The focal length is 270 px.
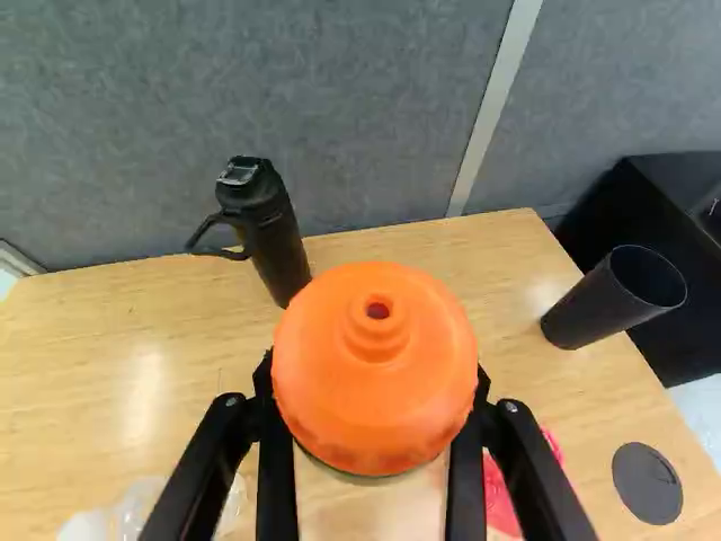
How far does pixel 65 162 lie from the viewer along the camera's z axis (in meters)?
0.36

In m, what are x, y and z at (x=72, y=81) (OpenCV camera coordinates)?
(-0.349, -0.234, 0.296)

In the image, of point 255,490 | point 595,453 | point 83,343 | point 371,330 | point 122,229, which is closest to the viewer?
point 371,330

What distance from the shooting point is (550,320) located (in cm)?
42.4

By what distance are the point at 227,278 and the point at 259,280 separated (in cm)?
6.1

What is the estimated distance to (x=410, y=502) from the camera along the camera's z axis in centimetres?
32.0

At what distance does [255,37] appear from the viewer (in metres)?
0.31

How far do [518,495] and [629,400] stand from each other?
448 mm

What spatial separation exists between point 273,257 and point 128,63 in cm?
27.5

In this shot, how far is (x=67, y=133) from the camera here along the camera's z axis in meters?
0.34

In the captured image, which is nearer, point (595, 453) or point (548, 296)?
point (595, 453)

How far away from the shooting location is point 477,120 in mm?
449

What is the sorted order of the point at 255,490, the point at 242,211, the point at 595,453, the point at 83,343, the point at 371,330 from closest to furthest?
the point at 371,330
the point at 242,211
the point at 255,490
the point at 595,453
the point at 83,343

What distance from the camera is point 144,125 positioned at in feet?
1.16

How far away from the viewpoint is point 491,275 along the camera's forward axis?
20.06 inches

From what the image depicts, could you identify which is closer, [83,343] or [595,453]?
[595,453]

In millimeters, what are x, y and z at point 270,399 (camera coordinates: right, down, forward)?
(-44, 52, 118)

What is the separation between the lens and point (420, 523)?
0.31 metres

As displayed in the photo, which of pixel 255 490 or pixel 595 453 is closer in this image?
pixel 255 490

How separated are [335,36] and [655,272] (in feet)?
1.63

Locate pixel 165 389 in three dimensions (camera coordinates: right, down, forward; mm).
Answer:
(-299, 158, 386)

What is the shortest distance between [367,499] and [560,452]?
0.858ft

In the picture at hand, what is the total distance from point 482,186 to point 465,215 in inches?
3.22
